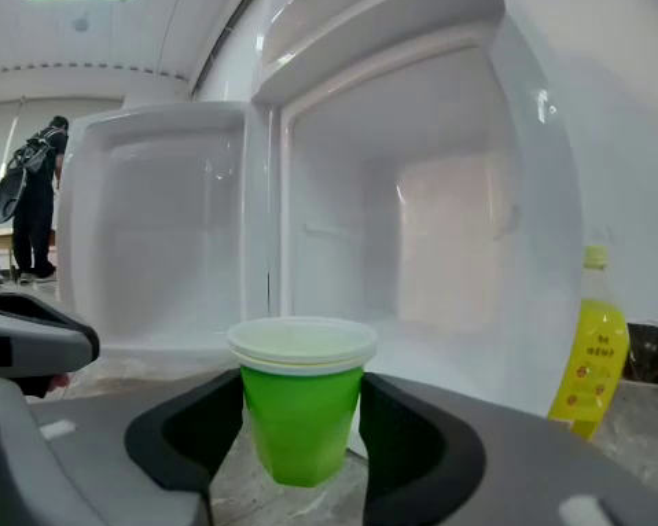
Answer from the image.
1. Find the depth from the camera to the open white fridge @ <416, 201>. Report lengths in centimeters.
The scene depth at the open white fridge @ <416, 201> is 30.5 centimetres.
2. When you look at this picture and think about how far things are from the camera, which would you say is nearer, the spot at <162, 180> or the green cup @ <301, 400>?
Comparing how far the spot at <162, 180> and the green cup @ <301, 400> are from the camera, the nearer is the green cup @ <301, 400>.
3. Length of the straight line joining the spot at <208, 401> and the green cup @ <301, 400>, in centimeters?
The spot at <208, 401> and the green cup @ <301, 400> sit about 3.6 centimetres from each other.
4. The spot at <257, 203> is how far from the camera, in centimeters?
The estimated depth of the spot at <257, 203> from the camera is 23.7 centimetres.
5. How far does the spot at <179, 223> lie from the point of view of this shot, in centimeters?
The spot at <179, 223> appears at a camera distance of 22.9 centimetres.
